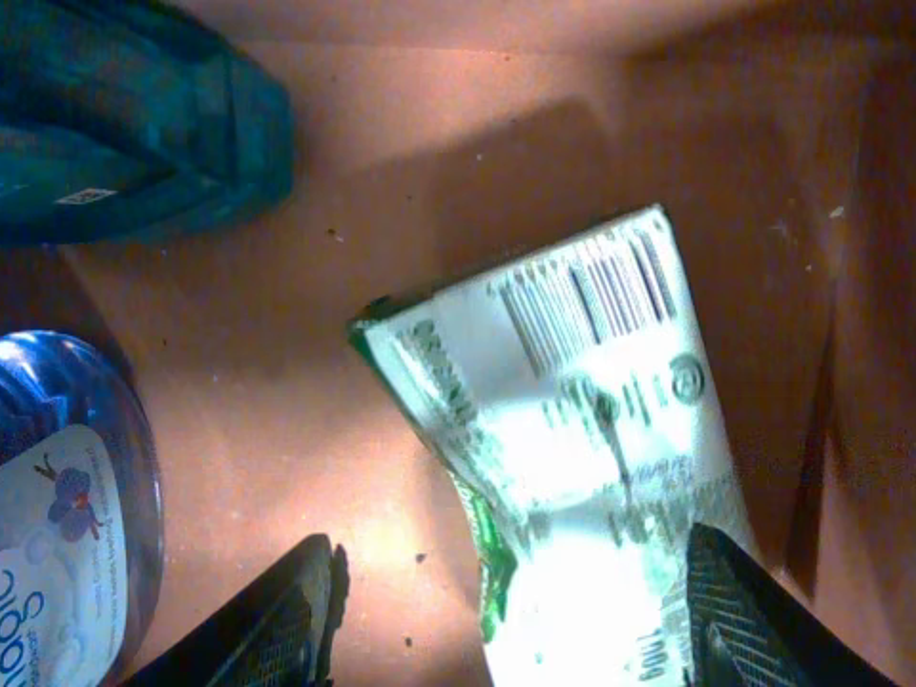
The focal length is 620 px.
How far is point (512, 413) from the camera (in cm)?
9.8
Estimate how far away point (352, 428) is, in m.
0.139
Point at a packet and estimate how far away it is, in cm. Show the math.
Pixel: (579, 420)
Opposite edges: (469, 523), (722, 424)
Size in the image = sqrt((722 - 469)^2 + (523 - 424)^2) = 272 px
True size ≈ 4.6 cm
Depth = focal length * true size / size in the image = 620 * 4.6 / 272 = 10.5 cm
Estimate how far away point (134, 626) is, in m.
0.137
